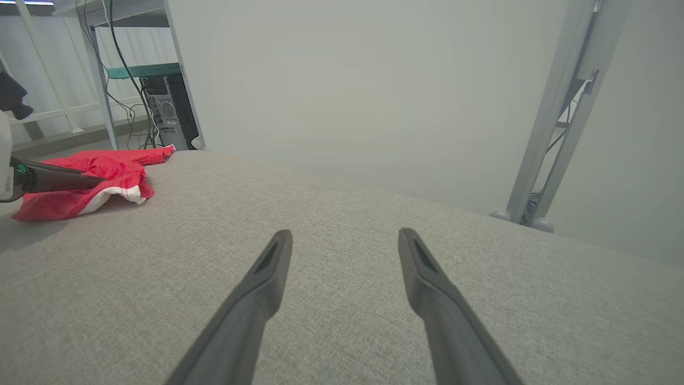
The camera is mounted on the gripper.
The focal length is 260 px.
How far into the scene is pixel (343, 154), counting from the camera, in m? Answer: 0.655 meters.
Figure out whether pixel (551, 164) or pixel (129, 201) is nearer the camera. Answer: The closer one is pixel (129, 201).
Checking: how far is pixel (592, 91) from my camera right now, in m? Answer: 0.381 meters.
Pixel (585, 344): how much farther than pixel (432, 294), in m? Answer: Roughly 0.062 meters farther from the camera.
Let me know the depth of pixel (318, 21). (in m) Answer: Looks like 0.540 meters.
